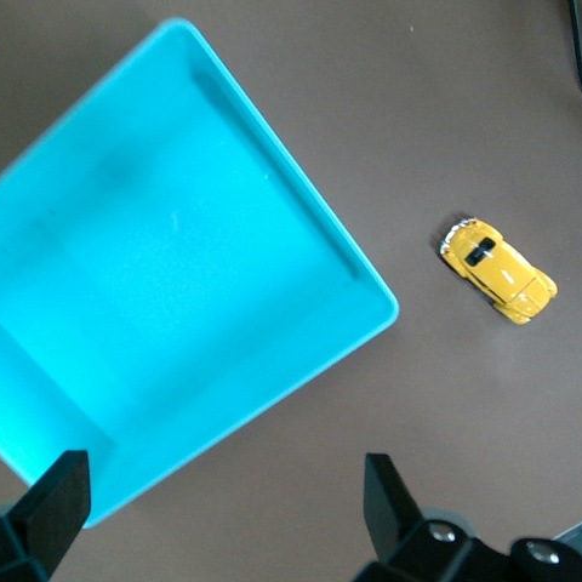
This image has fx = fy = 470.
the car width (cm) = 4
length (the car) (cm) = 11
